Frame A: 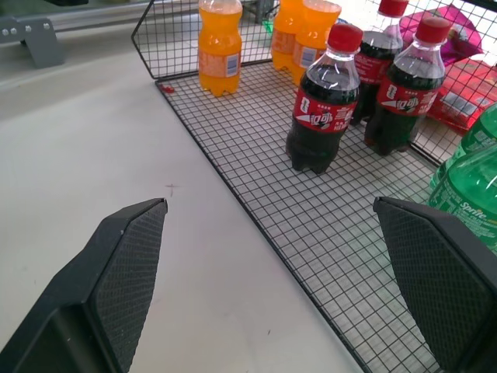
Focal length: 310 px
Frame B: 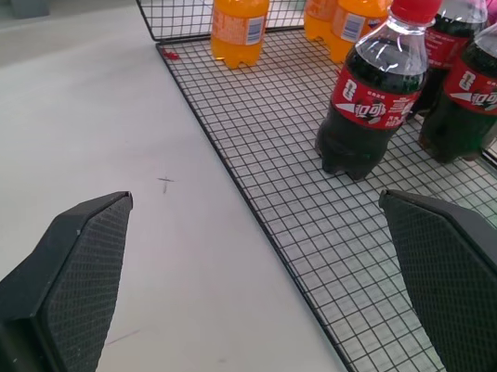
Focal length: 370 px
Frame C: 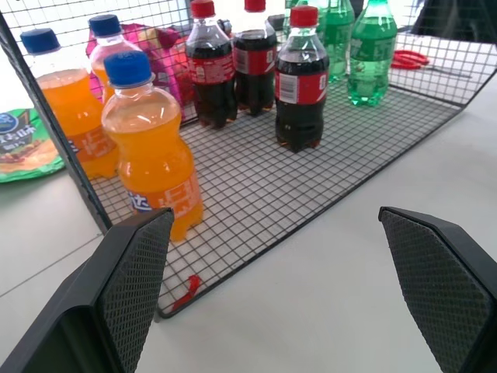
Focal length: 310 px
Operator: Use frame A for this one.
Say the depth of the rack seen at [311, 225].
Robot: about 31.6 cm
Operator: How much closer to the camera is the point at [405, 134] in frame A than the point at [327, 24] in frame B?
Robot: 11.2 cm
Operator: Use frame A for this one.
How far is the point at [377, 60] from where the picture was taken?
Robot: about 37.8 cm
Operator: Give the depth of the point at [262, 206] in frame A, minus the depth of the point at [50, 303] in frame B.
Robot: 27.0 cm
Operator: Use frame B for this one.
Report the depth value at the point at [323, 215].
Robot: about 31.3 cm
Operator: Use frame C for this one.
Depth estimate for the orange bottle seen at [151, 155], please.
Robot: about 23.4 cm
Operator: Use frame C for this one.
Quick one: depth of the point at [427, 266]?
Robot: about 7.7 cm
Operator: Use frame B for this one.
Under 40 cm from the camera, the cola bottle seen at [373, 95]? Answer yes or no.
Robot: yes
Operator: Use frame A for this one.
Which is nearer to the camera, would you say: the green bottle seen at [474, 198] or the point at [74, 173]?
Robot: the green bottle seen at [474, 198]
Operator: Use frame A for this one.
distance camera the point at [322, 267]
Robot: about 28.3 cm
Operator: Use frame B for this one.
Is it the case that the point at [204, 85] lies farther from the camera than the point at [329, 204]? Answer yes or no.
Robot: yes
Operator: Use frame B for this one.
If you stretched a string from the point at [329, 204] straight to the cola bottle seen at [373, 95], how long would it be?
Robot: about 9.7 cm
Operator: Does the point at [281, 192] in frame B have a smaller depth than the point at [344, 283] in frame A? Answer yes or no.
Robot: no
